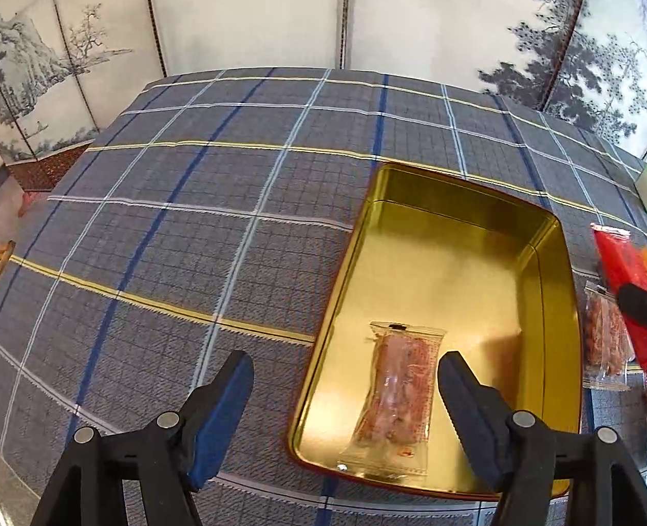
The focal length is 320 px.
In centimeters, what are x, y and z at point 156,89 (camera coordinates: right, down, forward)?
(-34.2, -35.1, 50.6)

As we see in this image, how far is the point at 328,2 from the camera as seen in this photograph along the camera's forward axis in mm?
515

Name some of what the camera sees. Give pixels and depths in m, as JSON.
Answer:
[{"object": "gold tin tray", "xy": [560, 295], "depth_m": 0.202}]

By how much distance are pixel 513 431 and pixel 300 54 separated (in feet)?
2.59

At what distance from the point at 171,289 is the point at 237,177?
0.14 meters

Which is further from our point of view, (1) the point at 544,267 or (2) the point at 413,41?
(2) the point at 413,41

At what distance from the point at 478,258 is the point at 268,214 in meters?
0.20

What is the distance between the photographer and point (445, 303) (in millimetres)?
235

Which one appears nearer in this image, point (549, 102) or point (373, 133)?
point (373, 133)

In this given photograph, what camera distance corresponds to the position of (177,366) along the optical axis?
207 mm

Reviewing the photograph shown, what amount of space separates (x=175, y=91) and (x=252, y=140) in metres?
0.28

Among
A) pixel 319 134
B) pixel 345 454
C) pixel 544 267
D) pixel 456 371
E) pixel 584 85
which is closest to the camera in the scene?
pixel 456 371

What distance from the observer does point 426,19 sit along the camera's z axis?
49.9 cm

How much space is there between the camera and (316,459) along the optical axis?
171mm

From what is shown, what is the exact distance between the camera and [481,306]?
232 millimetres

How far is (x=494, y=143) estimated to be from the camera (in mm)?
375

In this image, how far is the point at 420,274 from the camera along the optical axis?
0.25m

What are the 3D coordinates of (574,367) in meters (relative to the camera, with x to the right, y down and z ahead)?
(0.169, 0.070, 0.156)
